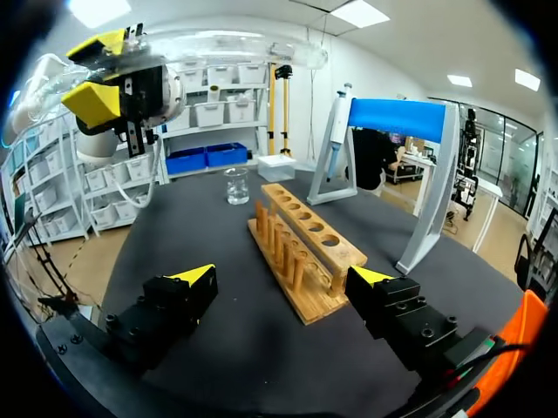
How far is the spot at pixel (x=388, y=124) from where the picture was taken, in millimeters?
Roughly 269 mm.
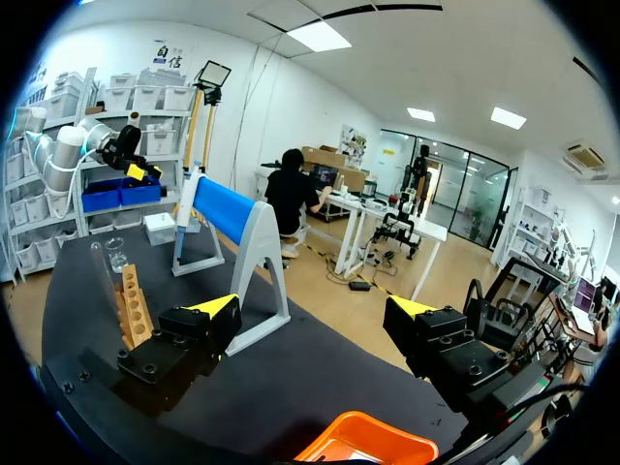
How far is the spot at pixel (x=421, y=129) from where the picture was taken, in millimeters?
Roughly 4558 mm.
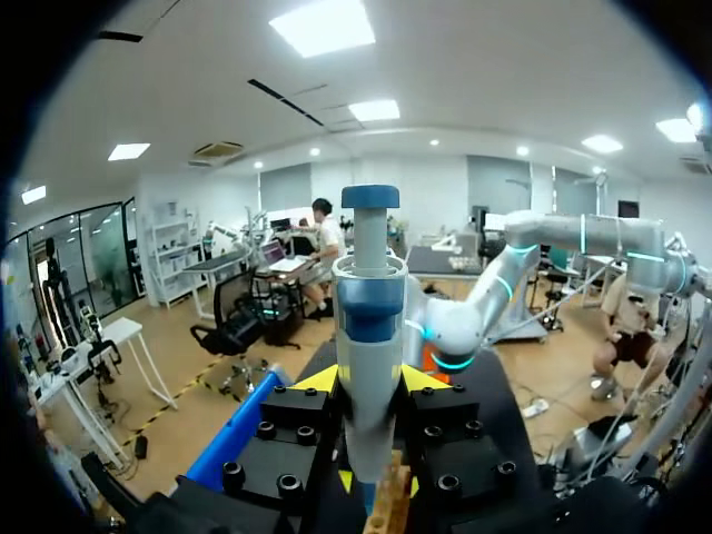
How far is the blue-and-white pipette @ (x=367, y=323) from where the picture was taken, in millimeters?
Roughly 79 mm.
